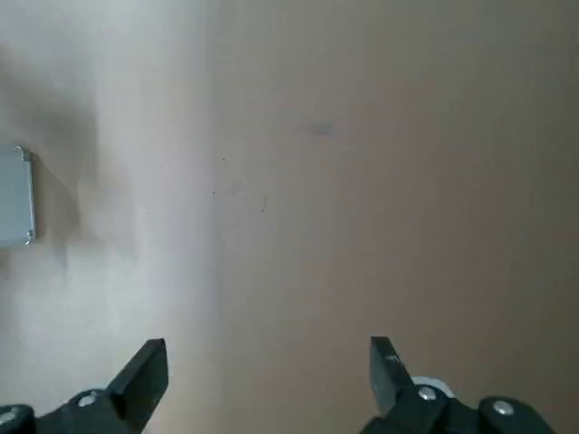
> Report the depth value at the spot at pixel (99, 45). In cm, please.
55.7 centimetres
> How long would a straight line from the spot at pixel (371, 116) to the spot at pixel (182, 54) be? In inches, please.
12.3 inches
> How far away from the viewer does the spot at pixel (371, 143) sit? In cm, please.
54.6 centimetres
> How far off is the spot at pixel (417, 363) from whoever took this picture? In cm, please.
58.0 centimetres
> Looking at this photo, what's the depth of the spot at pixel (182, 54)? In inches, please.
21.6 inches
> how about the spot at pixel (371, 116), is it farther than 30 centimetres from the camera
Yes
